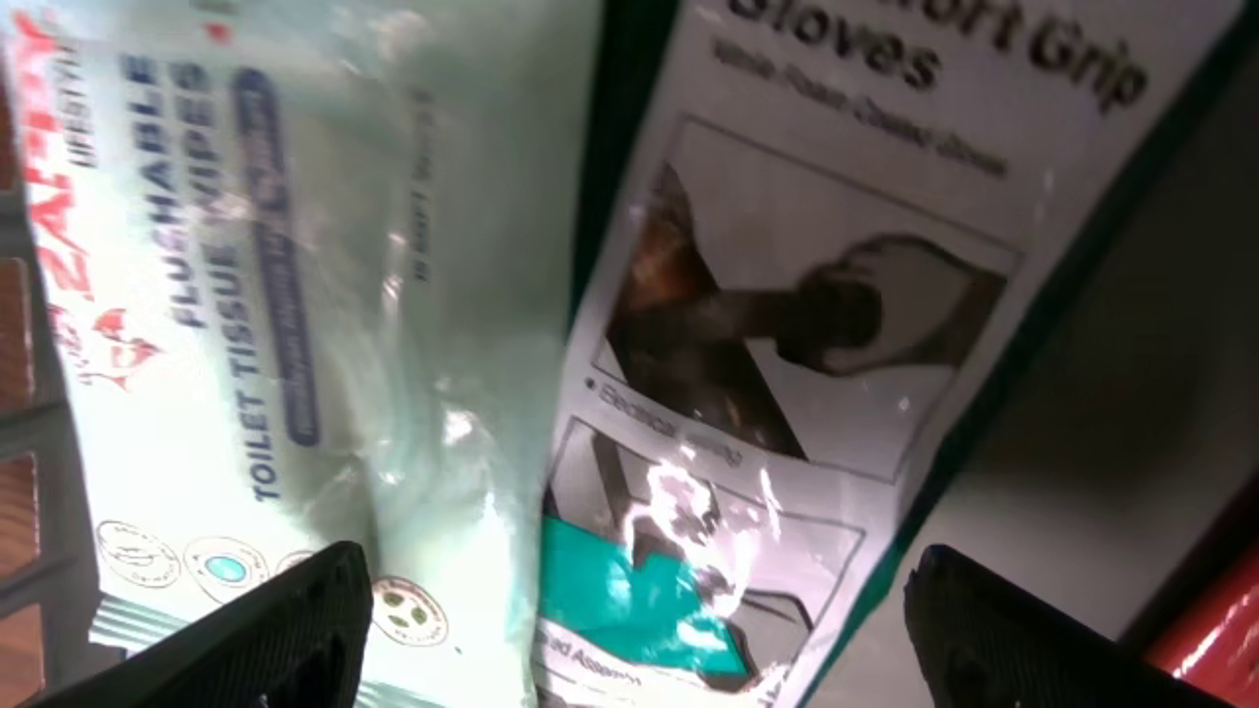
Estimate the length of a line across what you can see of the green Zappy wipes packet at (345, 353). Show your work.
Physical size ≈ 7.2 cm
Endpoints: (59, 353), (561, 353)
Size in pixels = 561 - 59 = 502 px
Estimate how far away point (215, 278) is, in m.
0.084
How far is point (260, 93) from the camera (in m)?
0.073
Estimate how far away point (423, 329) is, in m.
0.087
